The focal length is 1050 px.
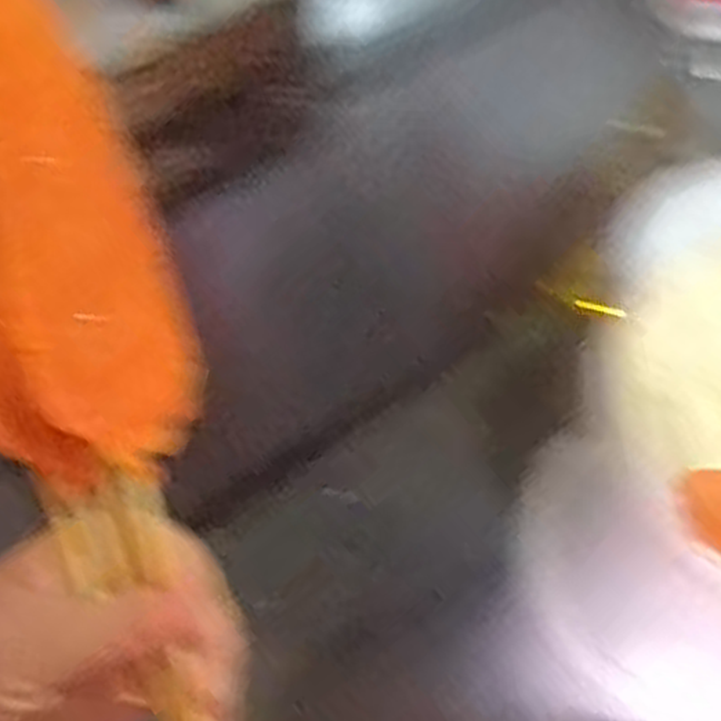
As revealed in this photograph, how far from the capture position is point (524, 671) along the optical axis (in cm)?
128.7

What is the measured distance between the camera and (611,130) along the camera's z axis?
1.320 metres

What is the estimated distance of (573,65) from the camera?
1.098 meters

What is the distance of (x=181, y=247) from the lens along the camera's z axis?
0.859 meters

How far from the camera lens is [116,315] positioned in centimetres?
32.3

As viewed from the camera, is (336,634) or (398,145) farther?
(336,634)

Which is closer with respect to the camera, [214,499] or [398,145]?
[398,145]

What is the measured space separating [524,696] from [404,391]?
1.319 feet

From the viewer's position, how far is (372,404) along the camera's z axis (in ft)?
4.480

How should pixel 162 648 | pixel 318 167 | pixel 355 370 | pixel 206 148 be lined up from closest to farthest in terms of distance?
pixel 162 648 < pixel 206 148 < pixel 318 167 < pixel 355 370

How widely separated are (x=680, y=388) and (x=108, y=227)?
1.731 feet

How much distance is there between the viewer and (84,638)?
31.7 centimetres

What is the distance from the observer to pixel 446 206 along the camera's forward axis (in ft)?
3.822

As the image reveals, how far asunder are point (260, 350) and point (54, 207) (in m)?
0.815

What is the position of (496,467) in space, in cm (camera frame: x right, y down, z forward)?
(17.5, 13.8, 138.0)

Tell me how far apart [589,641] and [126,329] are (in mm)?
1055

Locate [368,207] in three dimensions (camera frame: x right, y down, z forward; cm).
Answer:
(0.7, -15.1, 104.2)

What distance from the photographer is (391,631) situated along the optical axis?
1.354 metres

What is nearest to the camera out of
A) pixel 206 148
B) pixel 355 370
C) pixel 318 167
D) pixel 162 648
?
pixel 162 648

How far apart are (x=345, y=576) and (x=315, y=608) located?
2.25 inches

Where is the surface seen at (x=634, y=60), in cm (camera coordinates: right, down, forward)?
(30.2, -33.2, 118.7)

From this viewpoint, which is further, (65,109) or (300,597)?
(300,597)

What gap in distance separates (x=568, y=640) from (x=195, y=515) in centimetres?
47.8
